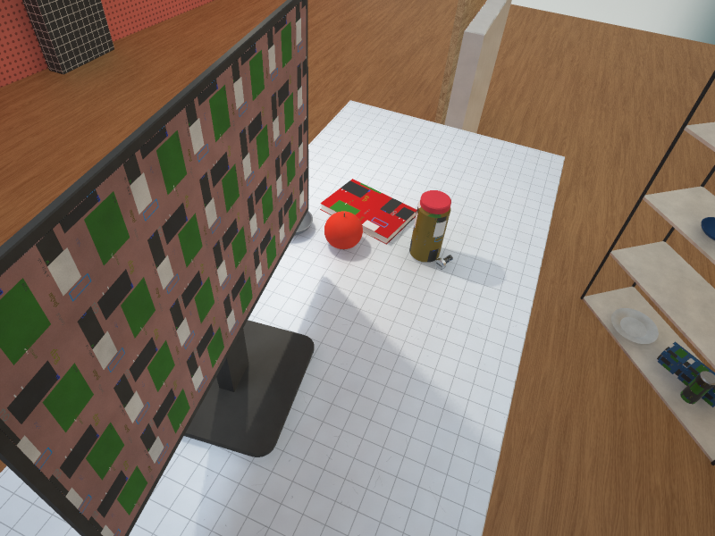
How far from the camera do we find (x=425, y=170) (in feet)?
4.059

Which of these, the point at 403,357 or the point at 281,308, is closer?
the point at 403,357

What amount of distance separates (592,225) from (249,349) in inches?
81.60

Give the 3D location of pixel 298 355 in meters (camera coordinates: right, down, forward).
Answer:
(-0.098, 0.145, 0.820)

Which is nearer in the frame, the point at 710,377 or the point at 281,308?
the point at 281,308

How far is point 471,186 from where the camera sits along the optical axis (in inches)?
47.33

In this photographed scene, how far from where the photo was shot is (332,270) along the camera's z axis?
0.976 meters

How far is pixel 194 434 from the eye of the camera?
2.346ft

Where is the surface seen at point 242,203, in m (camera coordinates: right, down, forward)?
(-0.138, -0.078, 0.599)

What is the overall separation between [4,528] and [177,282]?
0.433 m

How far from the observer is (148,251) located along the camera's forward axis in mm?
426

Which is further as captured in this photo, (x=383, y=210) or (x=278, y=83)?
(x=383, y=210)

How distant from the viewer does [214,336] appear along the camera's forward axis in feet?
2.010

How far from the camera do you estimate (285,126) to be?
68.1cm

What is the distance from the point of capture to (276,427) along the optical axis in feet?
2.398

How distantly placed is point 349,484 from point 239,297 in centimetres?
30.0

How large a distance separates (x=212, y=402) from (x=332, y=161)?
0.693 metres
